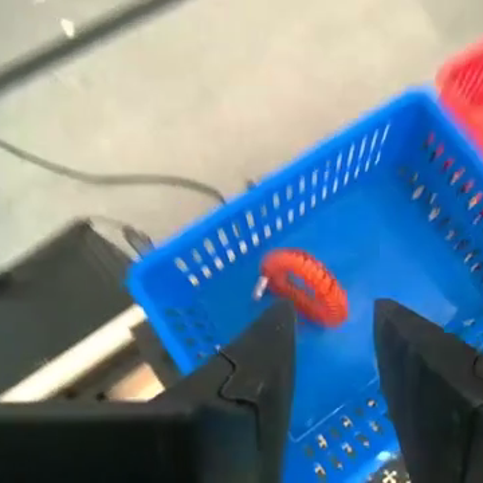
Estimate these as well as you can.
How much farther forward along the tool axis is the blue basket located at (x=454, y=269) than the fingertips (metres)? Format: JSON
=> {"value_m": 0.116}
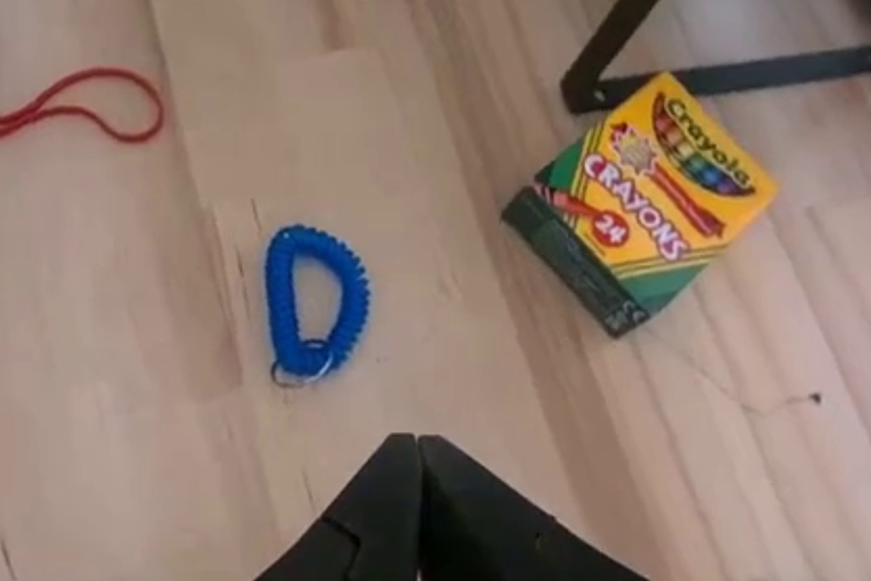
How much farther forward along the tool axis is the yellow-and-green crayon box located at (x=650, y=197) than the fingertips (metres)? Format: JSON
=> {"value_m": 0.180}
